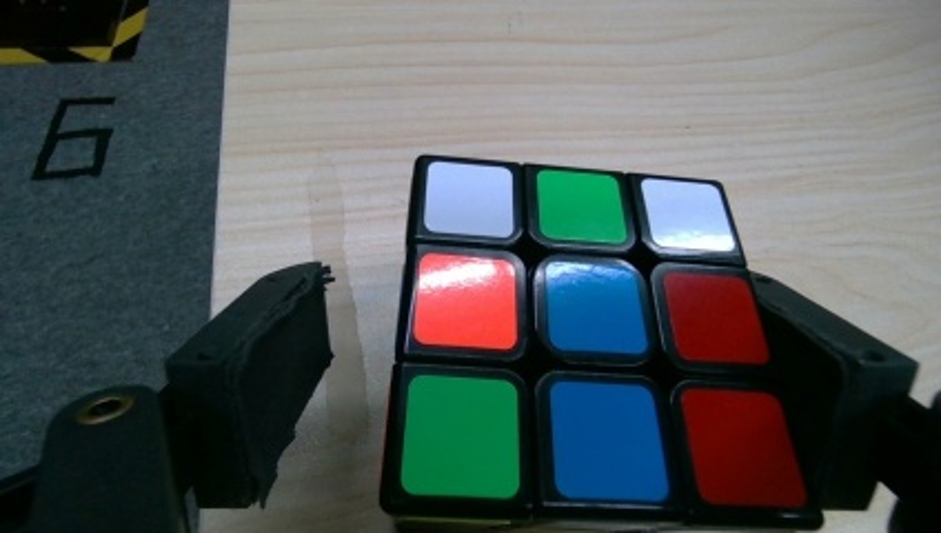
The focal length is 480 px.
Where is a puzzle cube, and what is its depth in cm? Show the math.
Pixel: (593, 343)
Edge pixels: (397, 338), (774, 353)
Size in the image = √((774 - 397)² + (353 - 338)²) = 377 px
Actual size ≈ 5.1 cm
Distance from the camera = focal length × actual size / size in the image = 480 × 5.1 / 377 = 6.5 cm
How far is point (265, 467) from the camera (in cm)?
7.0
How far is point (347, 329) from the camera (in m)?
0.127
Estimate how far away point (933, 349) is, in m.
0.143
